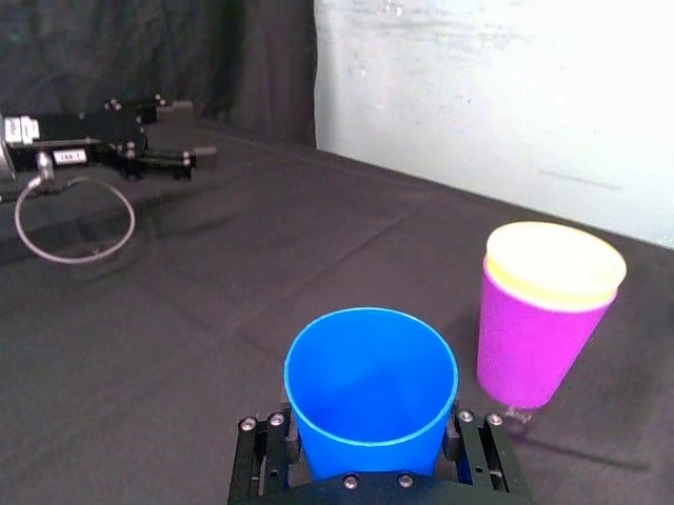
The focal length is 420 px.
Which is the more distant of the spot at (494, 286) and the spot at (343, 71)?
As for the spot at (494, 286) and the spot at (343, 71), the farther away is the spot at (343, 71).
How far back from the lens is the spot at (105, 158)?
From the viewpoint of this photo, the spot at (105, 158) is 0.341 m away.
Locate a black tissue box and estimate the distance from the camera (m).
The camera can't see the black tissue box from here.
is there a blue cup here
yes
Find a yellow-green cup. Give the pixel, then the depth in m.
(555, 262), 0.200 m
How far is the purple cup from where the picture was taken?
From the lens, the purple cup is about 0.205 m away.
